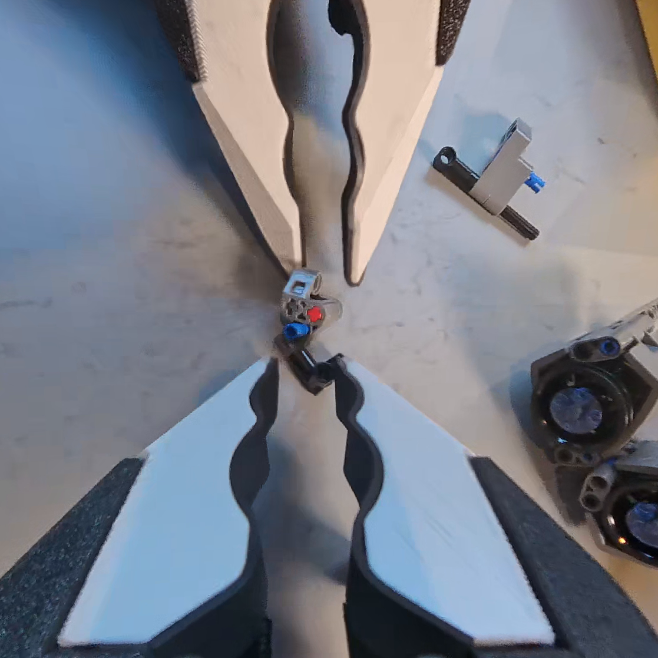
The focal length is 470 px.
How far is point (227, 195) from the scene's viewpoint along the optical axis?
0.590 feet

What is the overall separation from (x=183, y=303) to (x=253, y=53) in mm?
72

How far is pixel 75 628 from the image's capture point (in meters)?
0.06

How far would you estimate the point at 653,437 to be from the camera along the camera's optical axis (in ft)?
0.58

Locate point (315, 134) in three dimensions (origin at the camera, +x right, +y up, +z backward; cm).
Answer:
(-0.6, 7.4, -20.4)

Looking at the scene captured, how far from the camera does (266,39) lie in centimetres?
13.6

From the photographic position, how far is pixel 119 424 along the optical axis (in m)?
0.14

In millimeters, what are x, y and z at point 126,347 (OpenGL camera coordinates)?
(-64, -7, -147)

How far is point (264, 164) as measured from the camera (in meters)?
0.14

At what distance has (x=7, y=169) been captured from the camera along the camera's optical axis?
15.9 cm

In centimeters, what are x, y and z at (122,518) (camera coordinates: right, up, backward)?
(-3.5, -3.2, -7.5)

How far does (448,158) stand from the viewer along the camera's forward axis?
0.701 feet

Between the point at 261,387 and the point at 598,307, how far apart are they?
0.17 metres

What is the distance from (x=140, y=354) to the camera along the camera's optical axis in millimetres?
148

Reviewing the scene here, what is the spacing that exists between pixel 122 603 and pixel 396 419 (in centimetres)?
6.5
